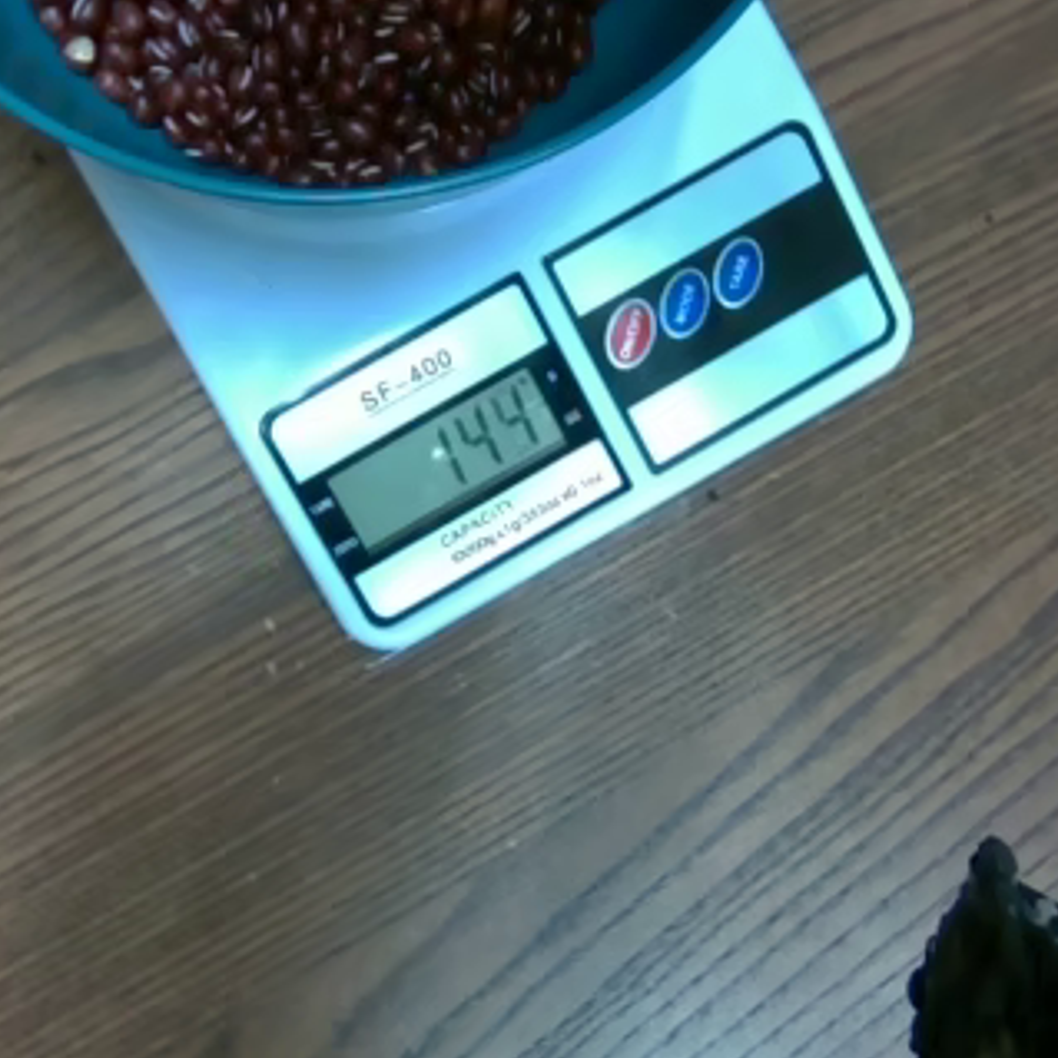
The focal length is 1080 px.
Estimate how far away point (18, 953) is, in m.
0.258
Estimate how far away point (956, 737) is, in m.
0.269
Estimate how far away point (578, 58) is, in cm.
21.2
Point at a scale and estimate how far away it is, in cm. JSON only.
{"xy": [492, 359], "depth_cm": 24.2}
